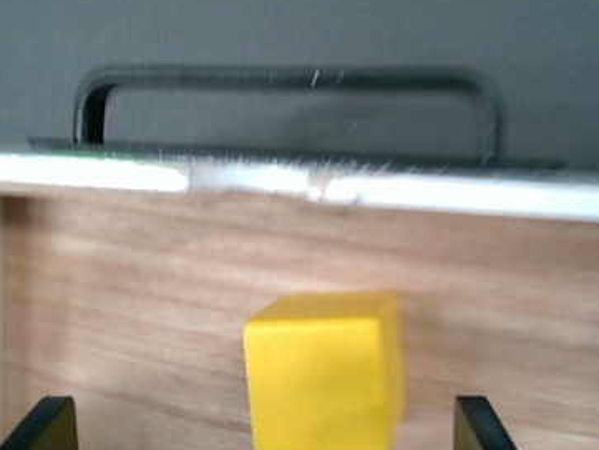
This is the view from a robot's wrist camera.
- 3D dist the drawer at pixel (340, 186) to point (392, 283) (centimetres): 8.6
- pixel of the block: (324, 372)
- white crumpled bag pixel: White crumpled bag not found.
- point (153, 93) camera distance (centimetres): 39.6
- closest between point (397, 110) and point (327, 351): point (327, 351)
